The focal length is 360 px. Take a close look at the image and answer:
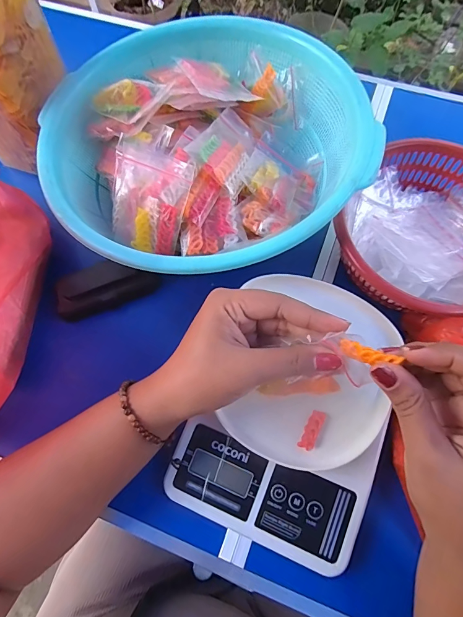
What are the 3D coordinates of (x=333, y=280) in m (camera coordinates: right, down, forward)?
(0.108, -0.030, 0.382)

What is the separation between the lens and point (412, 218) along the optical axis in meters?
0.370

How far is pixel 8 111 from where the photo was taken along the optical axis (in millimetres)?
364

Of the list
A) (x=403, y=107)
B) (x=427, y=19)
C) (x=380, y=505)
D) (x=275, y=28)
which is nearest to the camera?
(x=380, y=505)

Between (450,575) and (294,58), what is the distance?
457 mm

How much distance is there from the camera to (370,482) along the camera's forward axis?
29.1cm

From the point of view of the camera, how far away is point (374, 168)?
11.86 inches

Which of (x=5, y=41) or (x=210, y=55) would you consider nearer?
(x=5, y=41)

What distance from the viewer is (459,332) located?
30.4 centimetres

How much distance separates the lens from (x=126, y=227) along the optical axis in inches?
13.18

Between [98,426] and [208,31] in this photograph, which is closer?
[98,426]

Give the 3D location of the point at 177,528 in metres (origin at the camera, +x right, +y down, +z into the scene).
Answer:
(-0.046, 0.187, 0.300)

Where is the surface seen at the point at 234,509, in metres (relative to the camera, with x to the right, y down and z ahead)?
(0.002, 0.166, 0.292)

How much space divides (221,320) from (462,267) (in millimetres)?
258

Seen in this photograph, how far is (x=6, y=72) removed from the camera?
1.087 ft

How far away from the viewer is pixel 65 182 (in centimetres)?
34.0

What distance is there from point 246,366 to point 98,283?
0.214 metres

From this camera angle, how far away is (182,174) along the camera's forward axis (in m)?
0.324

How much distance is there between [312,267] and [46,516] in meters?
0.323

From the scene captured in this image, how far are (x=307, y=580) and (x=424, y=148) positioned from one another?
0.405 meters

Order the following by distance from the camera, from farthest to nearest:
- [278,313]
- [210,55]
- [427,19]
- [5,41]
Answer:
[427,19]
[210,55]
[5,41]
[278,313]

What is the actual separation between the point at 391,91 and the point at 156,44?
300mm
